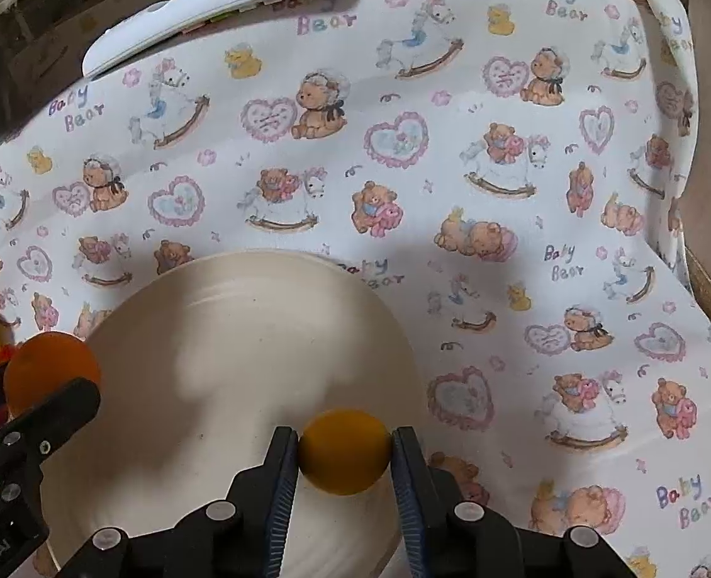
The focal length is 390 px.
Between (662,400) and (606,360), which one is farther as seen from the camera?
(606,360)

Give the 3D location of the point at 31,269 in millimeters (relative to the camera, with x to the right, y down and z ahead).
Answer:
(-241, -24, 214)

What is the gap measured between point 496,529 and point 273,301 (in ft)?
0.51

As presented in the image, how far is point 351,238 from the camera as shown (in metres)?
0.23

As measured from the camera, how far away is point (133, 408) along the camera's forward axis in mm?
172

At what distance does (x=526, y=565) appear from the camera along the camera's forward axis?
56mm

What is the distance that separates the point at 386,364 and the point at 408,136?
12.9 centimetres

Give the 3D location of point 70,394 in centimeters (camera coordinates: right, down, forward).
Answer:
(-11.0, 3.7, 11.5)

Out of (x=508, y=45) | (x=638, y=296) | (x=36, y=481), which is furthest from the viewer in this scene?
(x=638, y=296)

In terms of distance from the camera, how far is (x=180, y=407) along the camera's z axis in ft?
0.56

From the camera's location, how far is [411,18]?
15.4 cm

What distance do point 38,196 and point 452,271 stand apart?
0.26 metres

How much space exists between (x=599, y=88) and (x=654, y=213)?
0.10 metres

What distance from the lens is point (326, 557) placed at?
11.6cm

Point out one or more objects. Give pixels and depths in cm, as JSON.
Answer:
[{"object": "small yellow-orange fruit", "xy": [345, 450], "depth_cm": 10.7}]

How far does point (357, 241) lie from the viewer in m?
0.23

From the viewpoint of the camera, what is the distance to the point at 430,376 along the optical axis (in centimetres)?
16.4

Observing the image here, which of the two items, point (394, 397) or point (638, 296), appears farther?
point (638, 296)
